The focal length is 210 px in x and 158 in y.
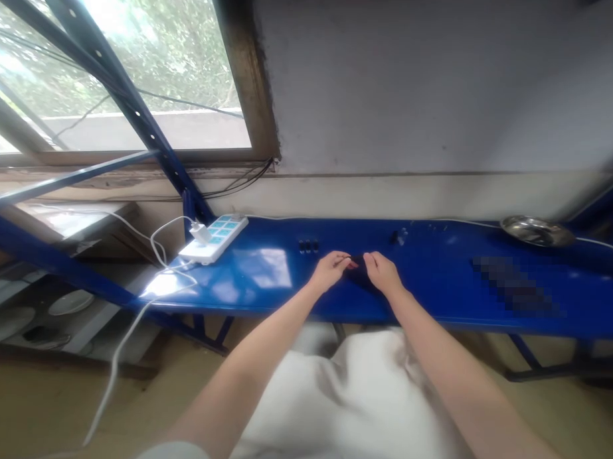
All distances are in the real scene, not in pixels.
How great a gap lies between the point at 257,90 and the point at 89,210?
0.703 metres

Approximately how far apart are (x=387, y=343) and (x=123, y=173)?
0.945 meters

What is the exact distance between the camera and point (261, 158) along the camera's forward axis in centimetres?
58.0

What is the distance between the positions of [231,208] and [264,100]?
40.8cm

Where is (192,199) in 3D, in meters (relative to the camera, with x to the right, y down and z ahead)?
(-0.354, -0.121, 0.660)

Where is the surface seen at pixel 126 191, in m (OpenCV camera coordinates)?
(-0.596, -0.165, 0.708)

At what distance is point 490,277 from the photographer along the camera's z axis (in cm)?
46.6

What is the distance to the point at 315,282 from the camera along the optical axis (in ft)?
1.264

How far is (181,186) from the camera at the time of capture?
632mm

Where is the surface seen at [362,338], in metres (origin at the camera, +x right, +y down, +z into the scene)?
(0.097, 0.252, 0.352)

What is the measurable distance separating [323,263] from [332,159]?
37.4 centimetres

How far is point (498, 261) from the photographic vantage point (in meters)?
0.464

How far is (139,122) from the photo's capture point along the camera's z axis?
0.502 meters

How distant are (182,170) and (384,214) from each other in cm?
61.4

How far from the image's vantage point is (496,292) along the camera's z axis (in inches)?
17.76

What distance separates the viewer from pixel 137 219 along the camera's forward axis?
0.790 metres

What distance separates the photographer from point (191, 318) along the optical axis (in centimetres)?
69.2

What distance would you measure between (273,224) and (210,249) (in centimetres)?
22.0
